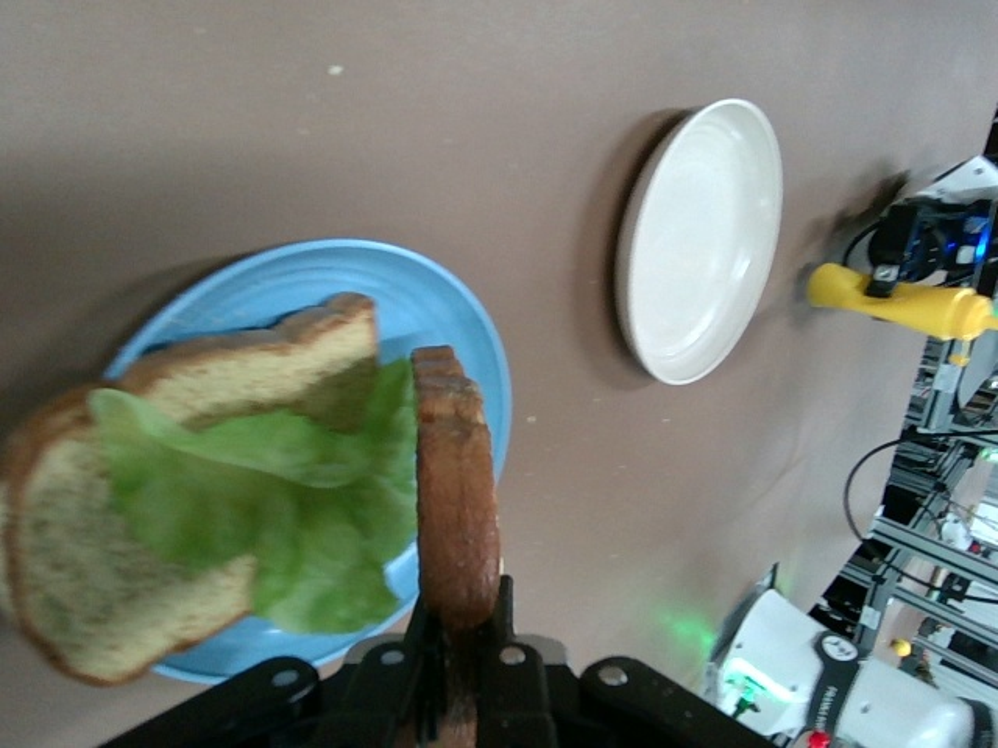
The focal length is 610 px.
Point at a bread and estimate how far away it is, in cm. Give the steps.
Position in the image: (456, 507)
Edge pixels: (418, 490), (493, 487)
Size in the image = √((493 - 418)² + (490 - 487)²) = 75 px
Real size ≈ 1.7 cm
Distance = focal length · real size / size in the image = 610 · 1.7 / 75 = 13.8 cm
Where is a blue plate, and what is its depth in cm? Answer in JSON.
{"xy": [428, 307], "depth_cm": 29.3}
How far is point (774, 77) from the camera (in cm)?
48.2
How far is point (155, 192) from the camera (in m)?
0.211
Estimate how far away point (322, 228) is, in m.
0.258
